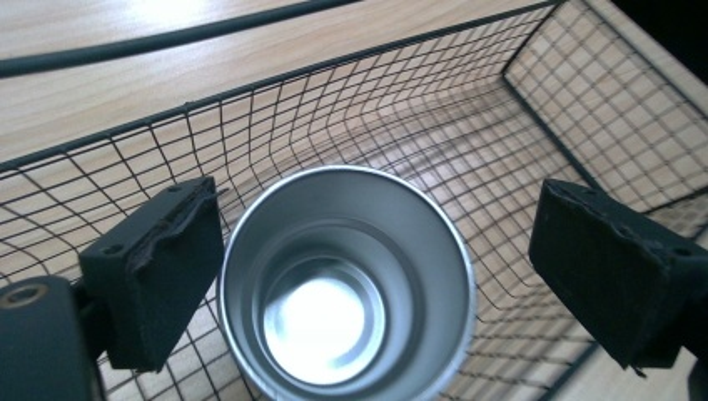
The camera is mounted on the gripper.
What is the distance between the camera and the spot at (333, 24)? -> approx. 28.4 cm
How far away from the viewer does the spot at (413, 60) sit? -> approx. 28.4 cm
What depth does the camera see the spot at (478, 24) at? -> approx. 20.1 cm
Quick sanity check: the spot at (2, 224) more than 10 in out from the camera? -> nope
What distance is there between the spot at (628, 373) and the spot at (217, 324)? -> approx. 23.3 cm
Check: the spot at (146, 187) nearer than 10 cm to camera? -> nope
